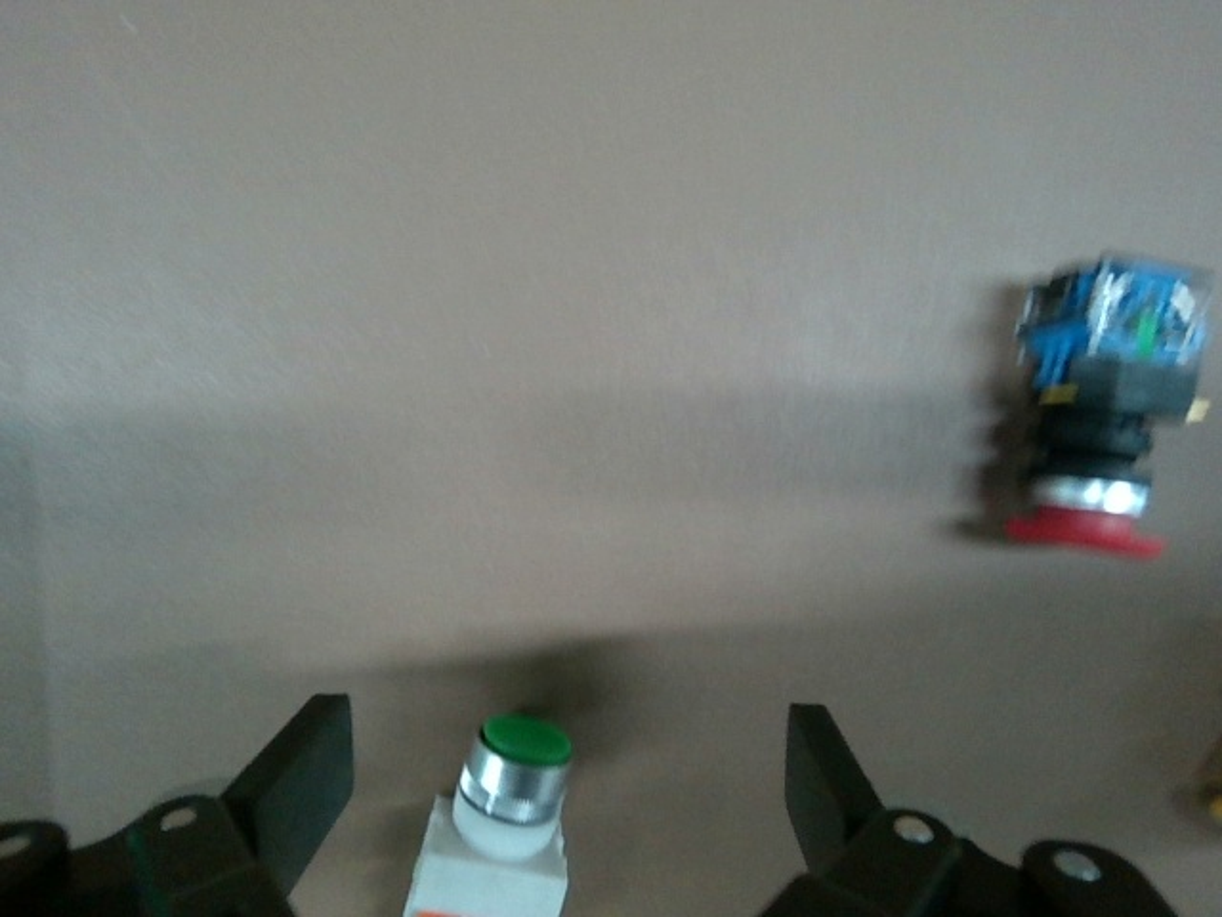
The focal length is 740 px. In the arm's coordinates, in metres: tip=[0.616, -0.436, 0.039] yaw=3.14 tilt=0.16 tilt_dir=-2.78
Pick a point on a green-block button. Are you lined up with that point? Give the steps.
Green-block button: at (524, 740)
Spot straight below the gripper: (558, 685)
Error right in the picture: about -0.010 m
Error up in the picture: about -0.009 m
Picture right, in the arm's axes = (cos(yaw), sin(yaw)) = (cos(3.14), sin(3.14)) = (-1.000, 0.002)
Picture up, in the arm's axes = (-sin(yaw), cos(yaw)) = (-0.002, -1.000)
Move = error right * picture right + error up * picture up = -0.010 * (-1.000, 0.002) + (-0.009) * (-0.002, -1.000) = (0.010, 0.009) m
Goal = tip + move = (0.616, -0.436) + (0.010, 0.009) = (0.626, -0.427) m
Length of the move = sqrt(0.010^2 + 0.009^2) = 0.013 m
Lined up (within 0.02 m)? 0.013 < 0.02, so yes
